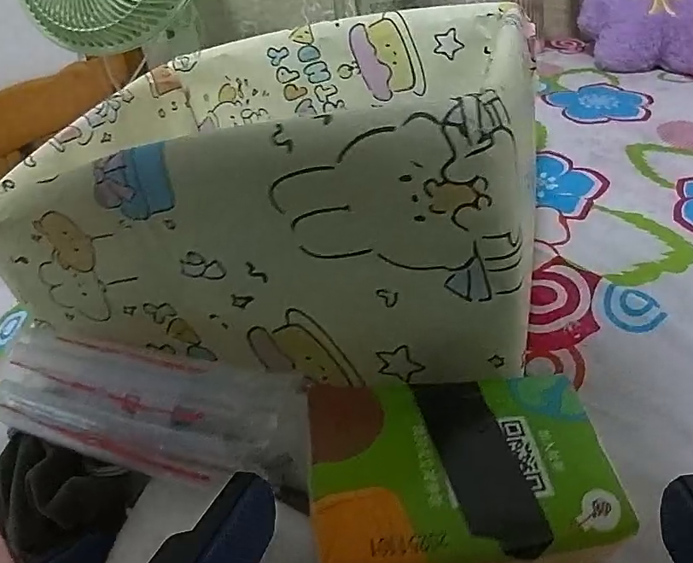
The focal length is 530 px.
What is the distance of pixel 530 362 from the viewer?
0.17m

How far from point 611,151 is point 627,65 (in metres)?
0.18

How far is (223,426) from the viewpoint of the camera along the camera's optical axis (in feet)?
0.43

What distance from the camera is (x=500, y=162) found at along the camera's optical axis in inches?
4.15

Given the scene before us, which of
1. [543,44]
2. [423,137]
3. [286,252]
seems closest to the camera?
[423,137]

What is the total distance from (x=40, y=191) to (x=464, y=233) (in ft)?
0.42

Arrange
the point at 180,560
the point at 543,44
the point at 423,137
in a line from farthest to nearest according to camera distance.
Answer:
the point at 543,44 → the point at 423,137 → the point at 180,560

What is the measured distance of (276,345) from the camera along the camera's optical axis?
0.521ft

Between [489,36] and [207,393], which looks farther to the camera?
[489,36]

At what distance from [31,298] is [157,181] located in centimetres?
9.1

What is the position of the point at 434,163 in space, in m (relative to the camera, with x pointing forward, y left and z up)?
(0.107, -0.018, 0.025)

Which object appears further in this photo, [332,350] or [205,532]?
[332,350]

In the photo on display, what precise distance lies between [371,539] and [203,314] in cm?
9.0

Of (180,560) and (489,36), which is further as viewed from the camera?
(489,36)

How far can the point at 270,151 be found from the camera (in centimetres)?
11.6

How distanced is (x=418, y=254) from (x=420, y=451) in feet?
0.15

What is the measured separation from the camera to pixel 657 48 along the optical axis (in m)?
0.37

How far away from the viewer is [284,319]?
15.1 cm

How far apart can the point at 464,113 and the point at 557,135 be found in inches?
9.34

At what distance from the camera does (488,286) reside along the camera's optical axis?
0.411 feet

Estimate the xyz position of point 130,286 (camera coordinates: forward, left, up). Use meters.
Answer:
(0.159, 0.070, 0.000)

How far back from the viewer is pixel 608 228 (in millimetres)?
216

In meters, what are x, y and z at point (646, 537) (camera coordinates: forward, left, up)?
(0.108, -0.075, -0.067)
